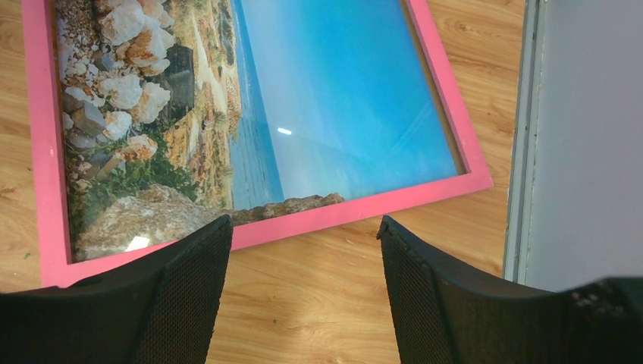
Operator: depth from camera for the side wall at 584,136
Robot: 373 millimetres
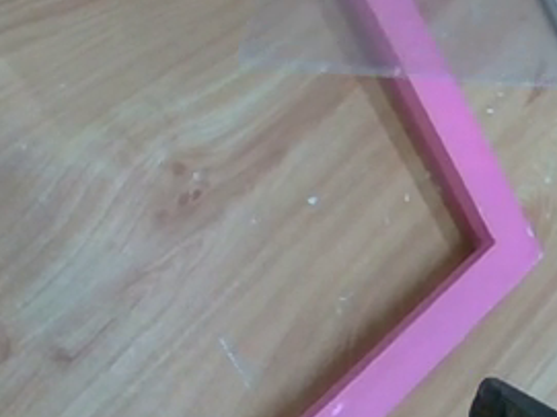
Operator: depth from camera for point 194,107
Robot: 323 millimetres
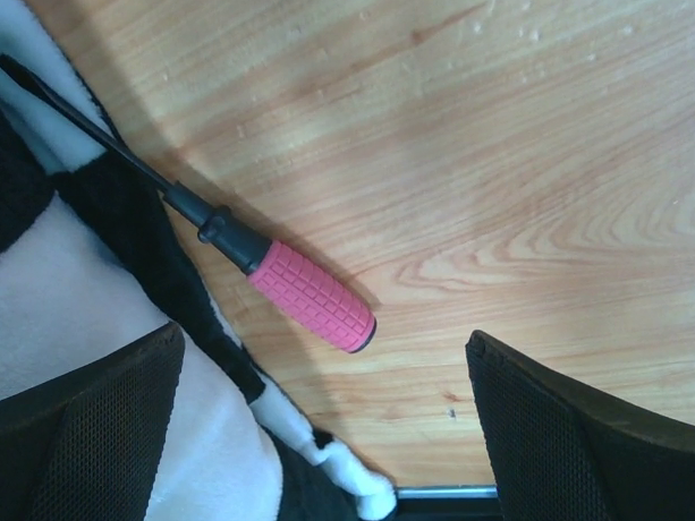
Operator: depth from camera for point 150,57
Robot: 152 millimetres
